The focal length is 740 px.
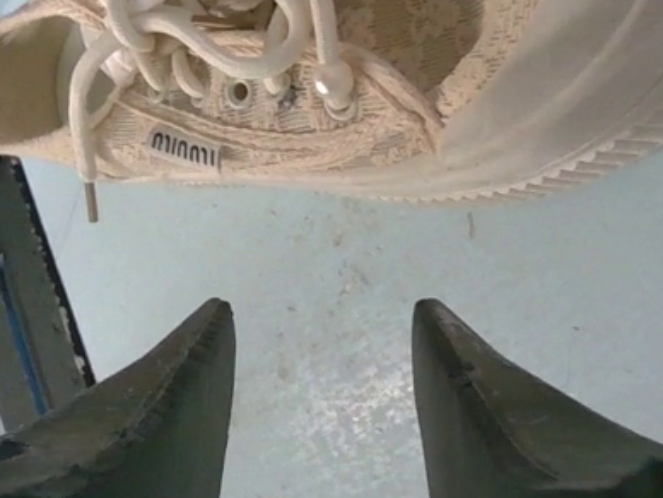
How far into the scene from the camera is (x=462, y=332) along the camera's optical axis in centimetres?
12.0

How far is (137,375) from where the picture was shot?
0.339 ft

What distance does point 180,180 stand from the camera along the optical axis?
0.214m

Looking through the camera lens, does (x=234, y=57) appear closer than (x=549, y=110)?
No

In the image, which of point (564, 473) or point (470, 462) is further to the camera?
point (470, 462)

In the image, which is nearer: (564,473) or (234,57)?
(564,473)

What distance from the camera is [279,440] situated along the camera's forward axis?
0.936 ft

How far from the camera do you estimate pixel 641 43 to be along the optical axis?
0.130 m

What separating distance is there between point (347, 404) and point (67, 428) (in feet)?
0.587

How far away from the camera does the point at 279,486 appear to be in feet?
0.947

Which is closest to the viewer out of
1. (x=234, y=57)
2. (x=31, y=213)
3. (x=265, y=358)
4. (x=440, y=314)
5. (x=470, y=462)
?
(x=470, y=462)

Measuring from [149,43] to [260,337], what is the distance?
12.7 centimetres

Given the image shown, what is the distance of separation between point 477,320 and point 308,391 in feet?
0.267

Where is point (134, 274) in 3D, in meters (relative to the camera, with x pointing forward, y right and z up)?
(0.345, -0.093, -0.012)

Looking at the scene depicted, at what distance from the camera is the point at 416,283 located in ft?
0.751

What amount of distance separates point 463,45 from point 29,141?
0.478 ft

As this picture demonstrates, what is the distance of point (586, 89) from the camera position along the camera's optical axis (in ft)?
0.459

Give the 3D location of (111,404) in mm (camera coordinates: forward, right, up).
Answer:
(93, -28, -19)

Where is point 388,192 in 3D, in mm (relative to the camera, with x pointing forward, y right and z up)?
(190, 15, 15)

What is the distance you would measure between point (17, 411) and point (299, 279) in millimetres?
268

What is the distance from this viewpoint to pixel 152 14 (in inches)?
7.56

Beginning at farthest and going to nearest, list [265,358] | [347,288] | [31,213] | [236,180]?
[31,213]
[265,358]
[347,288]
[236,180]

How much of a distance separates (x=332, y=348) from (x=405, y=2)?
12.5 centimetres
